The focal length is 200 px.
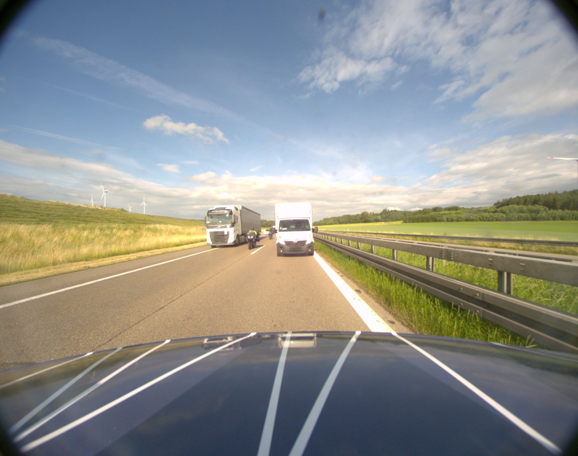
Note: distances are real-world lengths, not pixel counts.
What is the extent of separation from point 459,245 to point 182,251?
24843mm

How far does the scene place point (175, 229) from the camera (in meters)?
46.5

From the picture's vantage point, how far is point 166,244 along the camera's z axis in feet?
68.3

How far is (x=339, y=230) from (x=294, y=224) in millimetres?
57528

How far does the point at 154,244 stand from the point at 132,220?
151ft

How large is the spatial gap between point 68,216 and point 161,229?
581 inches

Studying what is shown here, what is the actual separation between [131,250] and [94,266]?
609 centimetres

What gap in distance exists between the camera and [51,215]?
34.7 meters

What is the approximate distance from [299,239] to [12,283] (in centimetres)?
1120

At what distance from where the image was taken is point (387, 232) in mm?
36048

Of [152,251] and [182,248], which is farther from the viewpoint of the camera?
[182,248]

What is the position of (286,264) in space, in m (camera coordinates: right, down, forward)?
(-0.18, 1.56, 9.30)

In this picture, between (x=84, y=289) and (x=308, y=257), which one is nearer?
(x=84, y=289)

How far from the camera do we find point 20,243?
636 inches

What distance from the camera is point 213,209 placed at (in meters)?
17.9

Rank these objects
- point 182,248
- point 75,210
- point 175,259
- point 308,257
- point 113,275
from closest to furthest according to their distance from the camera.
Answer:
point 113,275 → point 308,257 → point 175,259 → point 182,248 → point 75,210

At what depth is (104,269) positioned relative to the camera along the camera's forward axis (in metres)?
9.64

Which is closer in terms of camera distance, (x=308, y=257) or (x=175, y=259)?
(x=308, y=257)

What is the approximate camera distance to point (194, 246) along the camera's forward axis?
70.8 feet

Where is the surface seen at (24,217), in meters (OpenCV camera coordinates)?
(-38.47, -1.88, 29.44)

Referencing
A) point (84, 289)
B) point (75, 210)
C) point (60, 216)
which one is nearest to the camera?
point (84, 289)

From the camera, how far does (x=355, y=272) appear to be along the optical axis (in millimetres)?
6296

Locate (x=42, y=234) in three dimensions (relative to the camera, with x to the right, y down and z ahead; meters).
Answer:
(-23.38, 0.38, 19.13)
